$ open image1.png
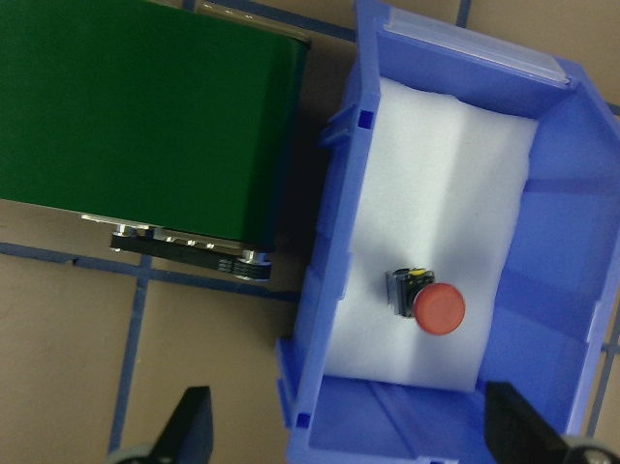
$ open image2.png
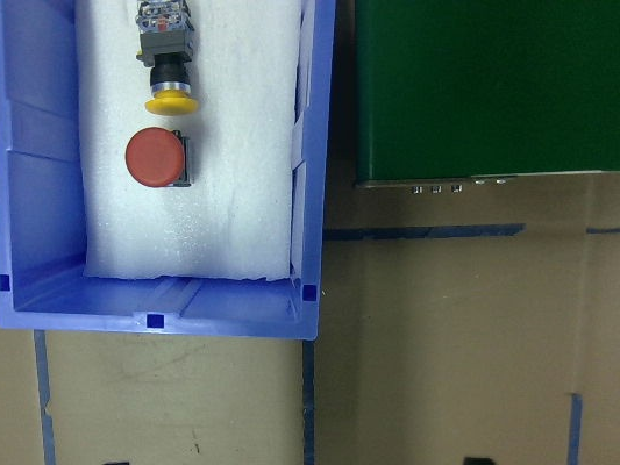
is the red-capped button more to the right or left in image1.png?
Right.
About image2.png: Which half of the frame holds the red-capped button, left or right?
Left.
